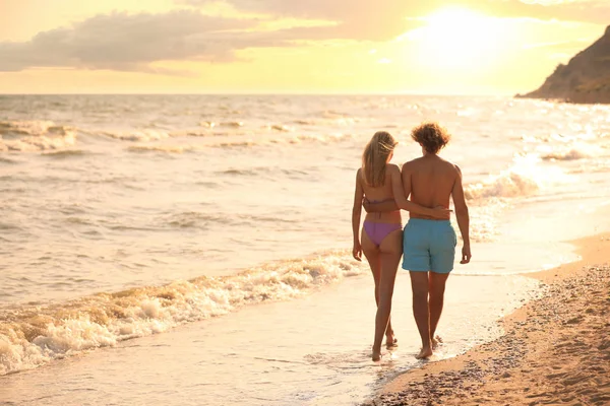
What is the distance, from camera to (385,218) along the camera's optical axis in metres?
5.88

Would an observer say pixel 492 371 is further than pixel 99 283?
No

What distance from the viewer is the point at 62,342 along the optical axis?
263 inches

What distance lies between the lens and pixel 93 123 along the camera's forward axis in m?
49.1

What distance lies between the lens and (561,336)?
5.73 meters

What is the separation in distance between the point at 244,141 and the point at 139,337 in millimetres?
28744

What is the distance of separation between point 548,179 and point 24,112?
175 feet

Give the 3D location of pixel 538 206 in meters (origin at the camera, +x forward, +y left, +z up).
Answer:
(15.55, -4.94, -0.08)

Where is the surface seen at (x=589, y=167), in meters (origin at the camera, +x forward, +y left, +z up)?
(23.12, -8.95, 1.10)

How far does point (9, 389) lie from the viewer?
5.64 metres

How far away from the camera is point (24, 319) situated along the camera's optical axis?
24.0ft

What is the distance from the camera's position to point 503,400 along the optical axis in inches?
178

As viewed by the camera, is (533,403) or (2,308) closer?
(533,403)

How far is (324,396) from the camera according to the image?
5121mm

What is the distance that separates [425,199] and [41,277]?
5.53 meters

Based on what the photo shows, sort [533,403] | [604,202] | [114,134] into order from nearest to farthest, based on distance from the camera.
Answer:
[533,403], [604,202], [114,134]

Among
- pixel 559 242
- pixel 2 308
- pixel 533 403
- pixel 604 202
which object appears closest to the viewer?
pixel 533 403

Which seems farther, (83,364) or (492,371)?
(83,364)

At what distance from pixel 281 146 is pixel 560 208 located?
19.9 metres

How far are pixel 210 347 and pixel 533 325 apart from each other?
2.83 metres

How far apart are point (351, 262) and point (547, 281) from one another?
8.55 feet

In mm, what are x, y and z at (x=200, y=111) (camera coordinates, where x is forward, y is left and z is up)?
(78188, 11099, 9800)

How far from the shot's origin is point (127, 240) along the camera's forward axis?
11.8m
